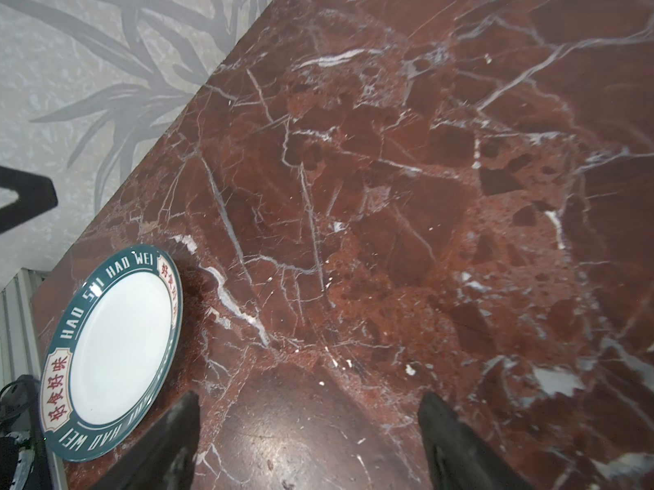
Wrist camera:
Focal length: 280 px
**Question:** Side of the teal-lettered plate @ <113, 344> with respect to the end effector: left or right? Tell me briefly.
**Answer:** In the photo, the teal-lettered plate @ <113, 344> is found to the left of the gripper.

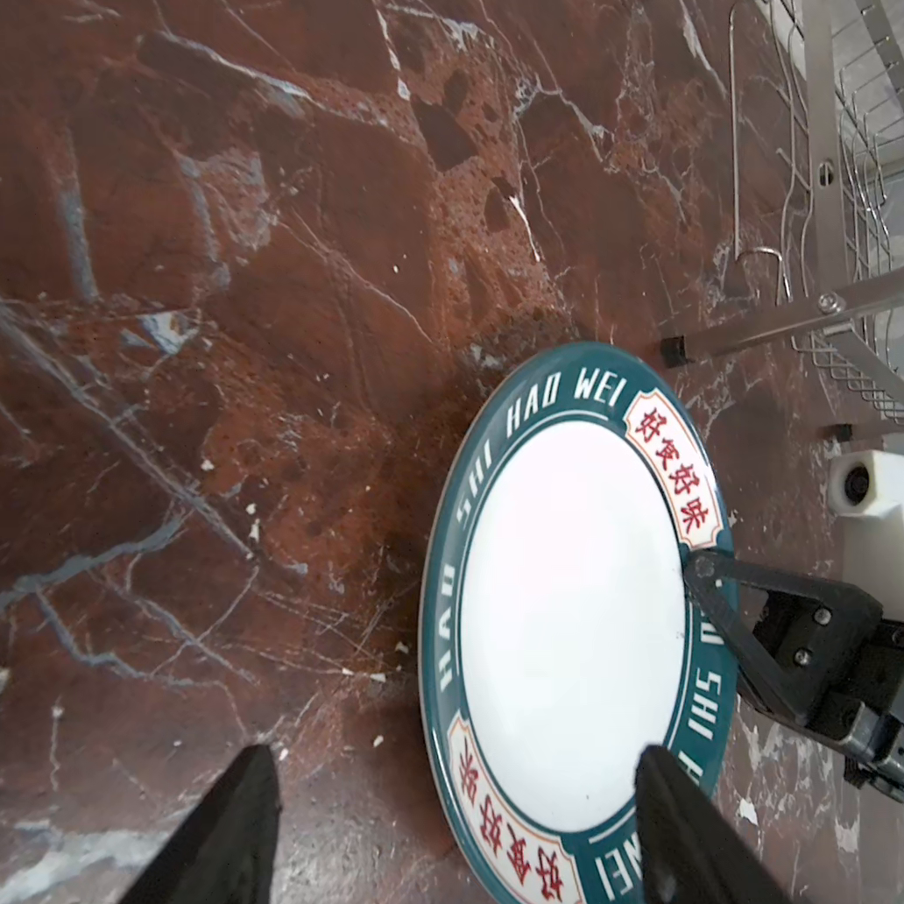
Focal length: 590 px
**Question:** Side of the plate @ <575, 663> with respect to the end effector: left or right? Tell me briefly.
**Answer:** In the photo, the plate @ <575, 663> is found to the right of the gripper.

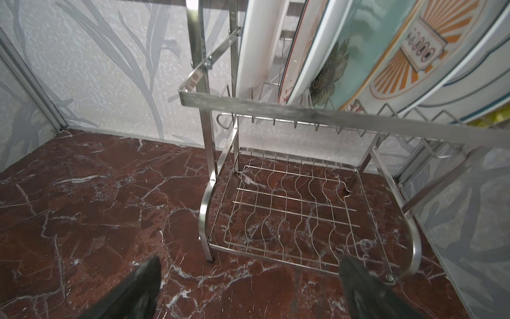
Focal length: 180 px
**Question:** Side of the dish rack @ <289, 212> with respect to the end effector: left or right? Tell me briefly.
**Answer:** In the photo, the dish rack @ <289, 212> is found to the right of the gripper.

